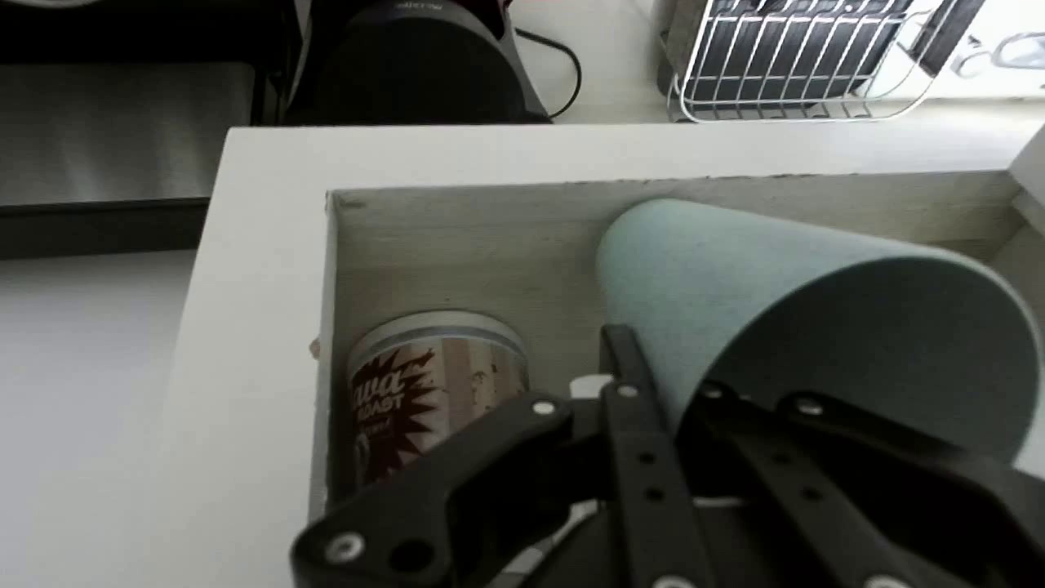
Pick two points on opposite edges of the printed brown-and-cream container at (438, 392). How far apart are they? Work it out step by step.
Actual size ≈ 8.3 cm
Edges: (350, 422), (505, 325)
Size in pixels = √((505 − 350)² + (422 − 325)²) = 183 px
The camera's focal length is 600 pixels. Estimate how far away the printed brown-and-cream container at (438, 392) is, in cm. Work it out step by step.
Depth = focal length × actual size ÷ size in pixels = 600 × 8.3 ÷ 183 = 27.2 cm
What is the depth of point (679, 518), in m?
0.083
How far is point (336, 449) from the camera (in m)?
0.278
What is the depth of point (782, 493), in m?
0.089
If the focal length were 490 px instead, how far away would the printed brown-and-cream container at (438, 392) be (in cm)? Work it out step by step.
Depth = focal length × actual size ÷ size in pixels = 490 × 8.3 ÷ 183 = 22.2 cm
